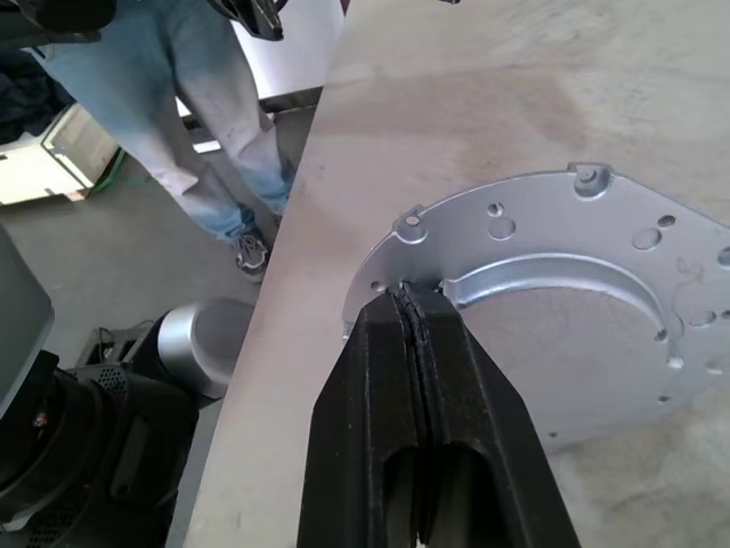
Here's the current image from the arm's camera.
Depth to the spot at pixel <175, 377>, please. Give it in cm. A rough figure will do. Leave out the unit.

35

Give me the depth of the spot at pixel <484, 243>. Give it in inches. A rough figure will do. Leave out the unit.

4

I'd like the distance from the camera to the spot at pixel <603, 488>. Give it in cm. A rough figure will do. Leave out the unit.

13

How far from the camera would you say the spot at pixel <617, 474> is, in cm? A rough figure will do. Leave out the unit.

14

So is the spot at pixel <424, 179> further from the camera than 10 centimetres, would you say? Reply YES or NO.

YES

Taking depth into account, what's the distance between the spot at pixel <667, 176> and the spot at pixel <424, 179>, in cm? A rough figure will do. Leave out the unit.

11

